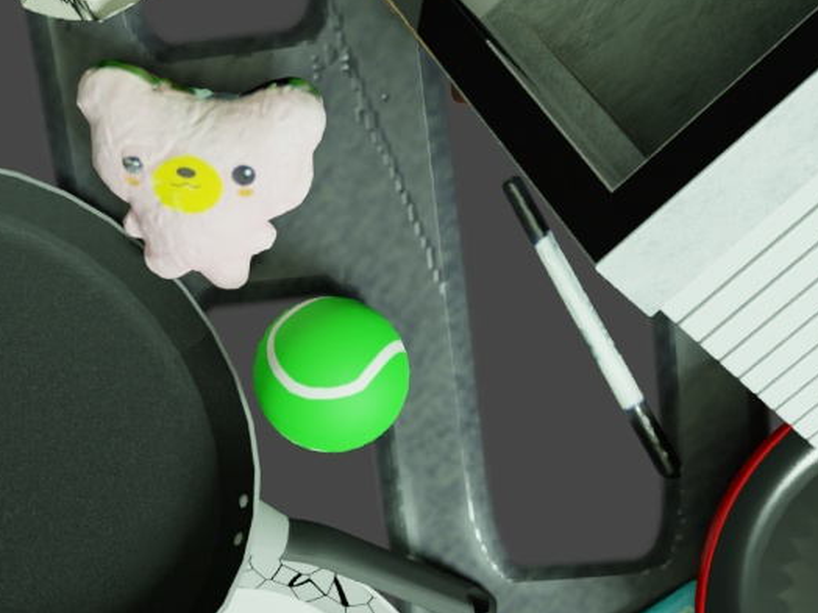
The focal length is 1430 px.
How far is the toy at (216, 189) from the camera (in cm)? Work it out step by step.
Edge pixels: (77, 107), (325, 109)
Physical span ≈ 10.2 cm
Span in the image = √((325 − 77)² + (109 − 107)²) = 248 px
Distance = focal length × physical span / span in the image = 1430 × 10.2 / 248 = 58.8 cm
